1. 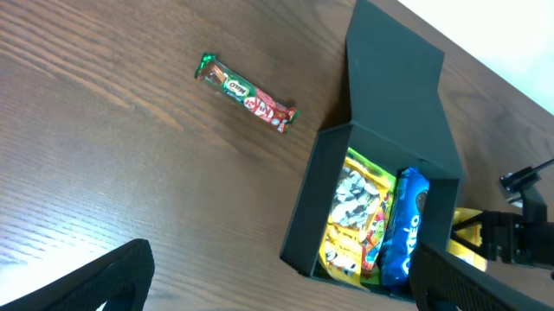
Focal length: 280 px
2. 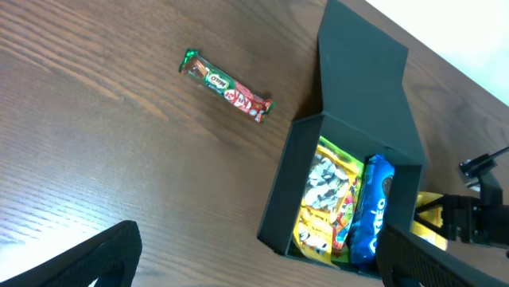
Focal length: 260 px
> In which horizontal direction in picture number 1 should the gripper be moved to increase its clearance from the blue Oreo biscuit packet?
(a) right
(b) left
(b)
